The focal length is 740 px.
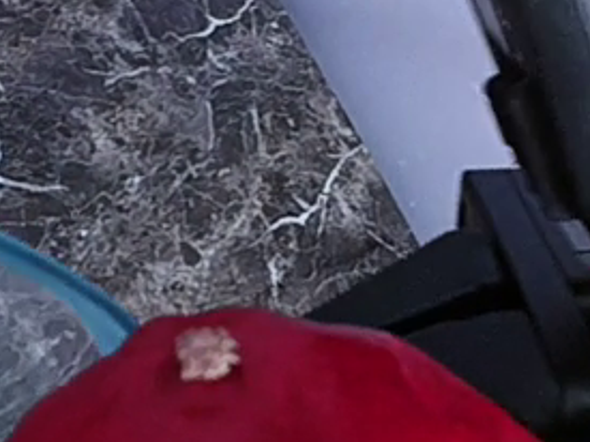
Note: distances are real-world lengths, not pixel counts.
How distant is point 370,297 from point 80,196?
0.30 metres

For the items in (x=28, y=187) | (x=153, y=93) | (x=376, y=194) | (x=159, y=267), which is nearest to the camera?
(x=28, y=187)

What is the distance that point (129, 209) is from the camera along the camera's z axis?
1.386 feet

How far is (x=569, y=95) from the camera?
7.9 centimetres

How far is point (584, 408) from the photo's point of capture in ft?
0.33

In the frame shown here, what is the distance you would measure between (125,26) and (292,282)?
213 millimetres

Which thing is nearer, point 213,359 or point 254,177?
point 213,359

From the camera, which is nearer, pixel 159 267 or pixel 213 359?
pixel 213 359

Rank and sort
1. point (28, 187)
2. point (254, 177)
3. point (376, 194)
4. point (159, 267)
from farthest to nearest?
point (376, 194) → point (254, 177) → point (159, 267) → point (28, 187)

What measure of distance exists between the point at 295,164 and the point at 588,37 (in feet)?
1.67

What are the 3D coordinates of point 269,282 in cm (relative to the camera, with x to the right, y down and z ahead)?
(-1.7, 4.1, 49.8)

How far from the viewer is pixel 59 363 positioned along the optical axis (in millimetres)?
344

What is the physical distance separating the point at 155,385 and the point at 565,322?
0.225ft

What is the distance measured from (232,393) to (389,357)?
17 millimetres

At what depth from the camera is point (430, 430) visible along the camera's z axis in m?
0.07

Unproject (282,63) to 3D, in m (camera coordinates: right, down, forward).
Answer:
(-0.011, -0.136, 0.628)

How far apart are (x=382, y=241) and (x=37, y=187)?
348 millimetres

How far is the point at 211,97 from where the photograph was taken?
0.53 m

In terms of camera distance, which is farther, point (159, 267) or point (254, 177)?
point (254, 177)

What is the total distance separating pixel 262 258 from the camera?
503 mm

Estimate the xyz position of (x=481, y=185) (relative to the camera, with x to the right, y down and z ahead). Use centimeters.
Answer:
(3.8, -0.7, 14.7)

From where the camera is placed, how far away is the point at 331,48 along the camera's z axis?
74.7 centimetres

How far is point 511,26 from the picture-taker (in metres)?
0.08
